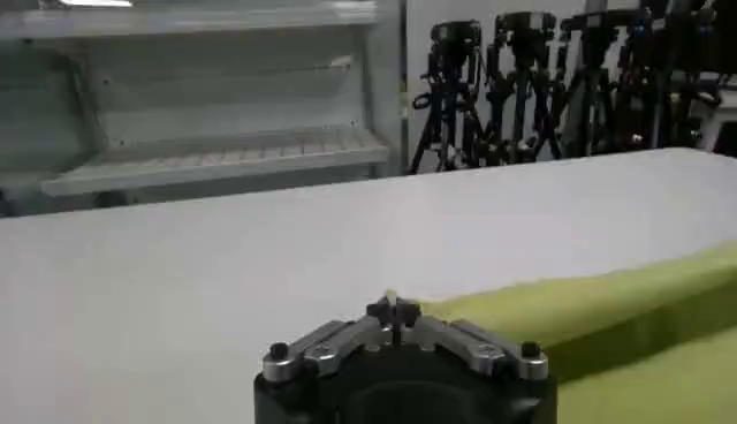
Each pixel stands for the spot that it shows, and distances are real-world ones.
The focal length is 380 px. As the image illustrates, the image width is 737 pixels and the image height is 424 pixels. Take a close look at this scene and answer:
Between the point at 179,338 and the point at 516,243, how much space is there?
33.5 cm

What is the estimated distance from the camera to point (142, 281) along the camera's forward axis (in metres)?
0.374

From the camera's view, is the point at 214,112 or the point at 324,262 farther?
the point at 214,112

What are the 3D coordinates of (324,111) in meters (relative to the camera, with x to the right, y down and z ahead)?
(-0.168, -0.388, 1.396)

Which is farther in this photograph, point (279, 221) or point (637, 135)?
point (637, 135)

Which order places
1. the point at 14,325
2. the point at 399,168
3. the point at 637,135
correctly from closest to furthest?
1. the point at 14,325
2. the point at 399,168
3. the point at 637,135

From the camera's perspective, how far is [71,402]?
0.243m

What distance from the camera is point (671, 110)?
4.373 ft

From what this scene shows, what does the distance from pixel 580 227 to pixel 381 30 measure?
81.2cm

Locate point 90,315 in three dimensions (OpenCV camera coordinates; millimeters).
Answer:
(-244, 86, 328)

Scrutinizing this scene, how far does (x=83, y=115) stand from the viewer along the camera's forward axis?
1.201 metres

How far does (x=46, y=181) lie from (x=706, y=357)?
1.280 m

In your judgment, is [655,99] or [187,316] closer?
[187,316]

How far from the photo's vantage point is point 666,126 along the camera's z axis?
1.352 metres

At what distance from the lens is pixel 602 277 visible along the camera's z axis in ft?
1.095

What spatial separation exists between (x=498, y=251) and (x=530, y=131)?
1.256 metres

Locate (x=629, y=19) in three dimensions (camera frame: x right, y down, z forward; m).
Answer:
(0.809, -0.617, 1.175)

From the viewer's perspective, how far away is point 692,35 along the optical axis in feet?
4.096

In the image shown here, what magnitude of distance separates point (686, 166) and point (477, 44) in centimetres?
63.2

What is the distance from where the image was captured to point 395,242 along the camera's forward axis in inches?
16.82

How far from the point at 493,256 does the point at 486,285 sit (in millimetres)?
56

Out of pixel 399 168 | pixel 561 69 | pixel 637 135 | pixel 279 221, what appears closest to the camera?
pixel 279 221

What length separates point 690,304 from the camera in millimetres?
303
